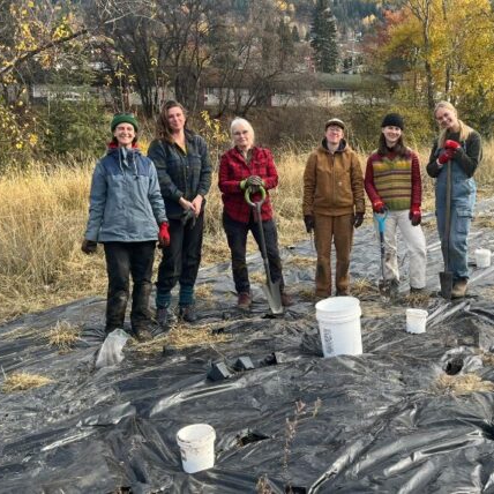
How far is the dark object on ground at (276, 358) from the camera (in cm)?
309.0
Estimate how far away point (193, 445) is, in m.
2.12
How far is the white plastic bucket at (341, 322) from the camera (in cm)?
305.9
